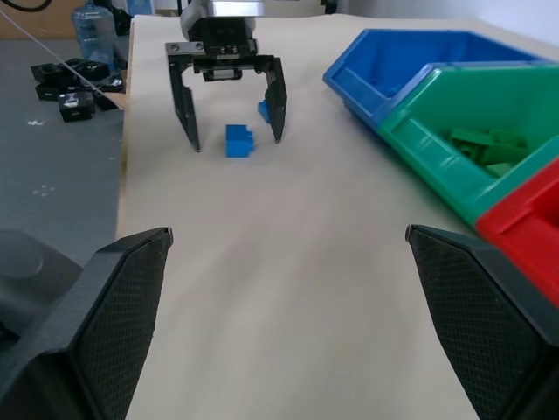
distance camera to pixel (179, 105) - 11.1 inches
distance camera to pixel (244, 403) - 5.9 inches
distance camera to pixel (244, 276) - 8.0 inches
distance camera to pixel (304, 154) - 12.1 inches
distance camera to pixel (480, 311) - 2.7 inches
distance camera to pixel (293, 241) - 8.9 inches
